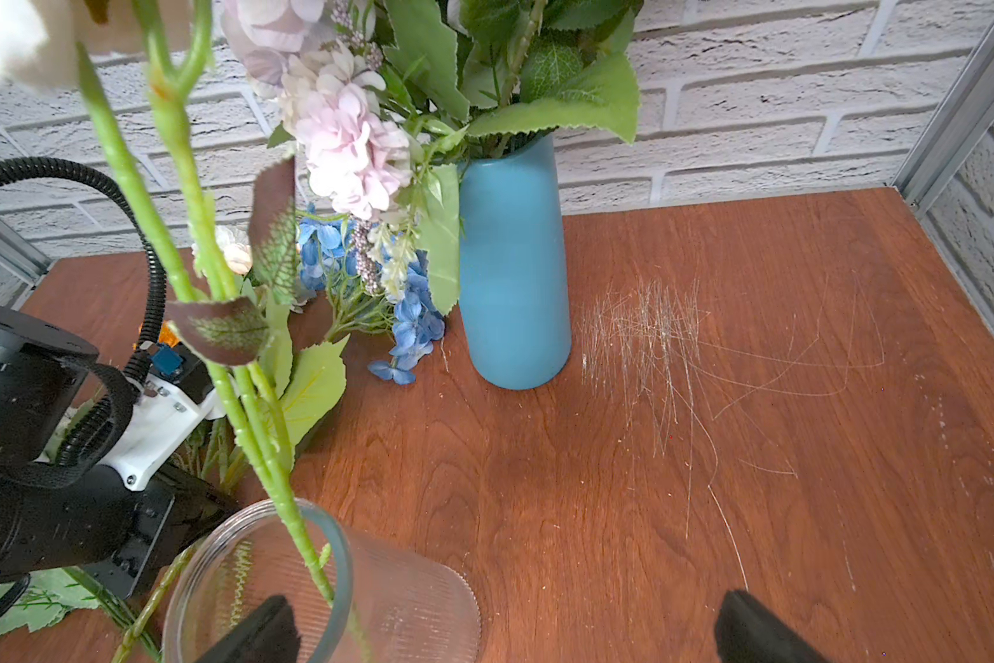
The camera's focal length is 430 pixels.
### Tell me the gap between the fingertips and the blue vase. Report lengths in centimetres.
22.3

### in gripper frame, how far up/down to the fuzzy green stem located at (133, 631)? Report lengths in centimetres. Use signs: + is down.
23.2

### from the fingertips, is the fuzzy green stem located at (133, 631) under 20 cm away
No

